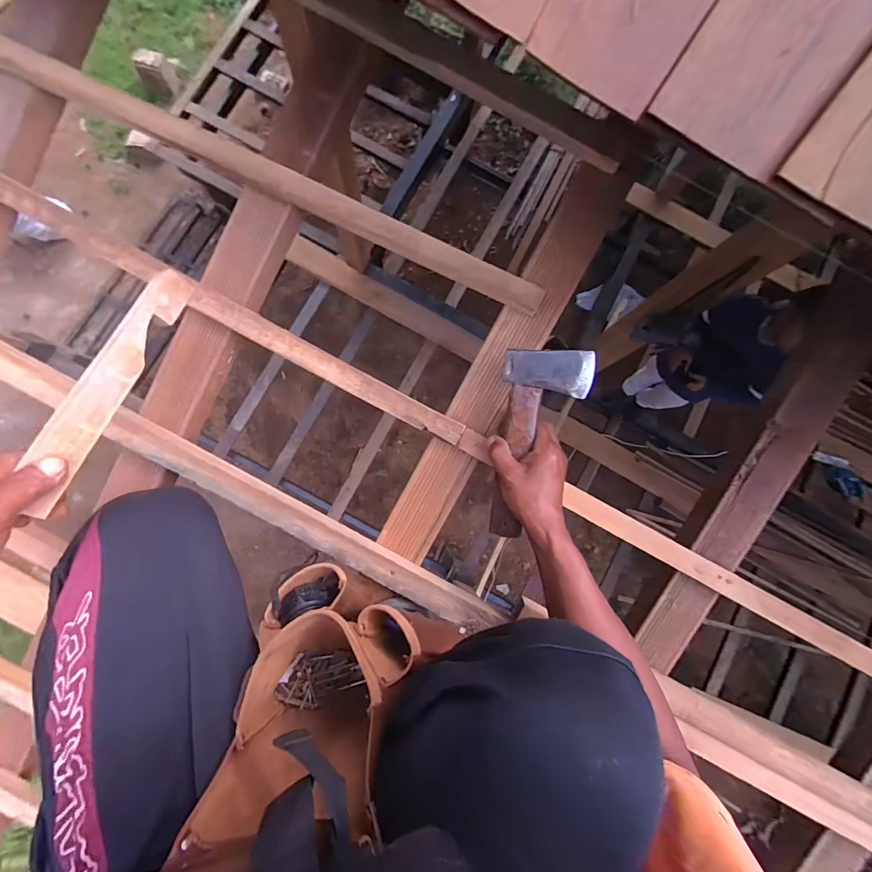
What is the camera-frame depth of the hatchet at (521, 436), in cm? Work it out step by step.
Edges: (538, 349), (520, 534)
Physical span parallel to the image plane ≈ 21.8 cm
Span in the image = √((538 - 520)² + (534 - 349)²) = 186 px
Focal length ≈ 410 px
Distance = focal length · physical span / span in the image = 410 · 21.8 / 186 = 48.1 cm
